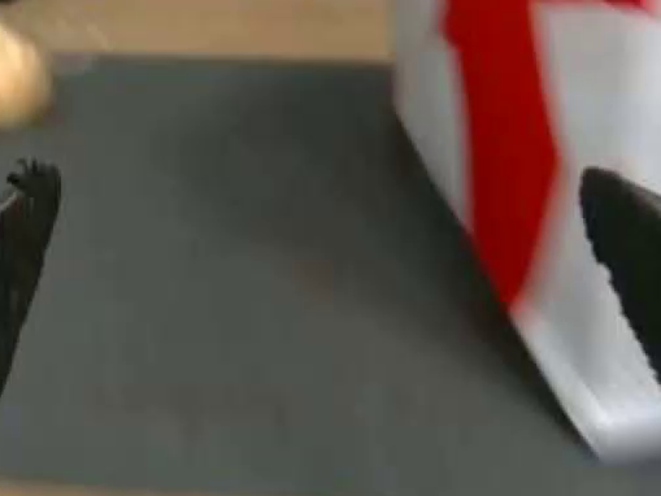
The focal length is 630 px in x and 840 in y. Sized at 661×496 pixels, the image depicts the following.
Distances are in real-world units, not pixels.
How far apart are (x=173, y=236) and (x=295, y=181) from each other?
0.092 meters

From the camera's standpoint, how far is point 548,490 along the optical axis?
0.882 ft

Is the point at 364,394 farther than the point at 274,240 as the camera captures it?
No

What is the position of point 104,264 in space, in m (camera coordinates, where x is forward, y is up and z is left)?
(0.353, -0.007, 0.131)

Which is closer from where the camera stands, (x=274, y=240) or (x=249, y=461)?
(x=249, y=461)

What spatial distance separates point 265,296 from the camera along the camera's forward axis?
0.343 metres

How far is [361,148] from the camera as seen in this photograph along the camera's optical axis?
18.29 inches

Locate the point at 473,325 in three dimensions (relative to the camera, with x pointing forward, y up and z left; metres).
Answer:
(0.334, -0.029, -0.072)

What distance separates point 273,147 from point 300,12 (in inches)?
11.04

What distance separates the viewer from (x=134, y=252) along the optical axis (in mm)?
363

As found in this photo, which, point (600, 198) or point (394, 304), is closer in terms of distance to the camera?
point (600, 198)

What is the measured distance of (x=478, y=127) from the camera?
0.288m

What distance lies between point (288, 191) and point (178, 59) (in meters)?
0.223

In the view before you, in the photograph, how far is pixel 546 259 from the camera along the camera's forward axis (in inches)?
10.55

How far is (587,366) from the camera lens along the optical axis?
265 mm

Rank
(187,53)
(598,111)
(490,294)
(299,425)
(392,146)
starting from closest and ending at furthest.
(598,111) < (299,425) < (490,294) < (392,146) < (187,53)

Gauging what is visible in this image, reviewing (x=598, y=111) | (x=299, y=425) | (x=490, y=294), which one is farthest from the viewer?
(x=490, y=294)

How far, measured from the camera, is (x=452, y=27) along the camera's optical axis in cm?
28.7

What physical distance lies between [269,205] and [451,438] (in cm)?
17.2

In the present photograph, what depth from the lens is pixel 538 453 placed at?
0.920ft

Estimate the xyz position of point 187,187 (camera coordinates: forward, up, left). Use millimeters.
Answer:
(415, 30, 97)

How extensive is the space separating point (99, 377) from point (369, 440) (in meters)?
0.128
